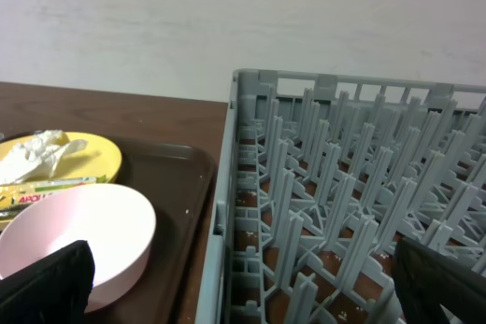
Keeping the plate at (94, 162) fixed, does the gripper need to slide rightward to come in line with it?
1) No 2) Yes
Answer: 1)
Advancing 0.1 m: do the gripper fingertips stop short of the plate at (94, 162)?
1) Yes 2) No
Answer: 1)
